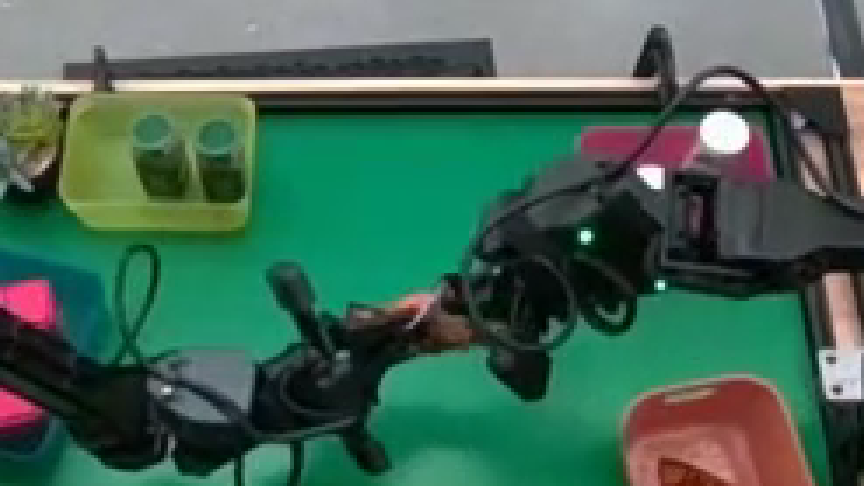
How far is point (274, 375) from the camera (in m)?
0.863
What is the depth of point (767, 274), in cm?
72.7
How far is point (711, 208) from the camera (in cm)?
74.5
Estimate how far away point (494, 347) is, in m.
0.799
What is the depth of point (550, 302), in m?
0.827
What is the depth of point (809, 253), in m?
0.707
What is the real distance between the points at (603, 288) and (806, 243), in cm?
14.4
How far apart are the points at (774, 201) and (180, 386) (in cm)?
42.1
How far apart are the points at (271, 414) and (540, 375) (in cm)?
20.7
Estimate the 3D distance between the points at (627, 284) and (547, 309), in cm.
7.1
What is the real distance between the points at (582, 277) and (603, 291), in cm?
1.8
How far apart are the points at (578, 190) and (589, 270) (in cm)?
8.8
